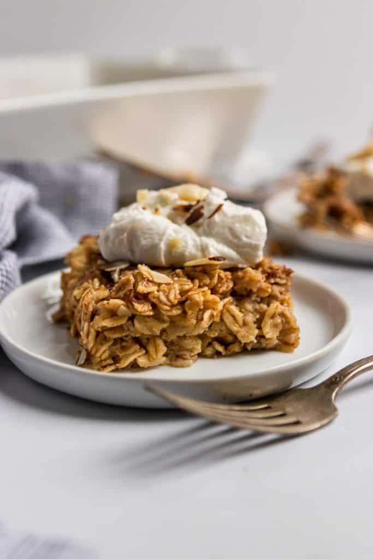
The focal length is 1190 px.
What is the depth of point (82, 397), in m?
0.44
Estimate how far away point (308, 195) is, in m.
0.66
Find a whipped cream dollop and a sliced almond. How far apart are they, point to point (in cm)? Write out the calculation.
Whipped cream dollop: at (184, 230), depth ≈ 47.4 cm
Sliced almond: at (189, 191), depth ≈ 50.1 cm
Difference across the image ≈ 1.7 cm
Depth difference = 50.1 − 47.4 = 2.7 cm
Straight-line distance = √(difference across the image² + depth difference²) = √(1.7² + 2.7²) = 3.2 cm
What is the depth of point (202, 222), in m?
0.48
